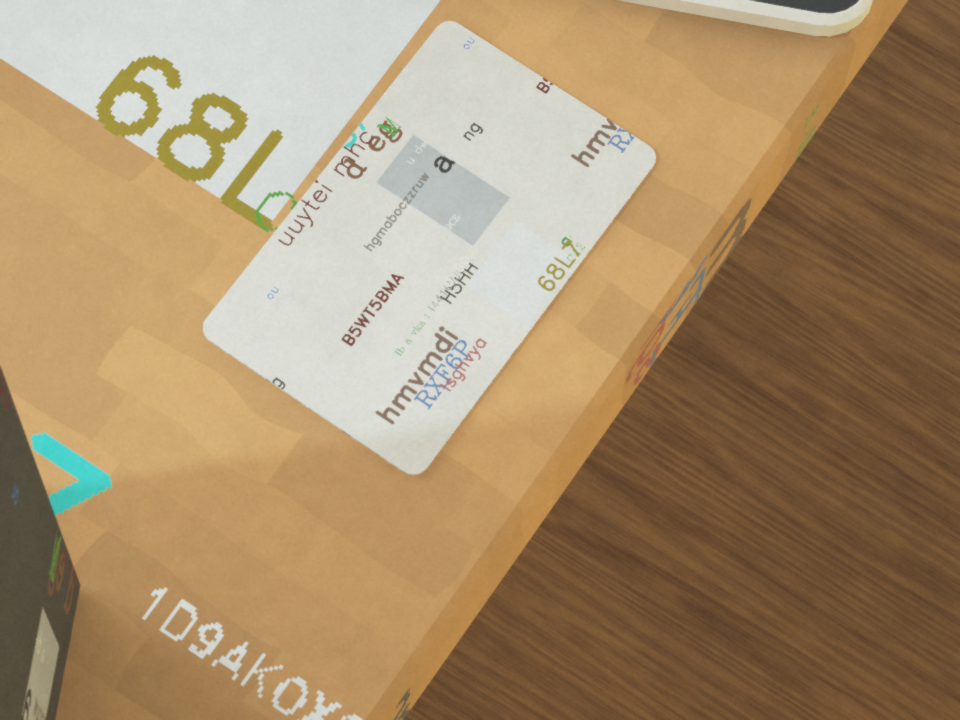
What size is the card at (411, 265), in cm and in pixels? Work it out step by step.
Physical span ≈ 8.6 cm
Edges: (306, 406), (549, 82)
Span in pixels = sqrt((549 - 306)^2 + (406 - 82)^2) = 405 px
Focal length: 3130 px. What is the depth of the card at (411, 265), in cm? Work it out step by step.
Depth = focal length * physical span / span in pixels = 3130 * 8.6 / 405 = 66.5 cm
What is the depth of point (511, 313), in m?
0.626
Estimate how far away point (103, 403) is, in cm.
61.9
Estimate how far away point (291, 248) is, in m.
0.630
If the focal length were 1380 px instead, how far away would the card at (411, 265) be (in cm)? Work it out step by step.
Depth = focal length * physical span / span in pixels = 1380 * 8.6 / 405 = 29.3 cm
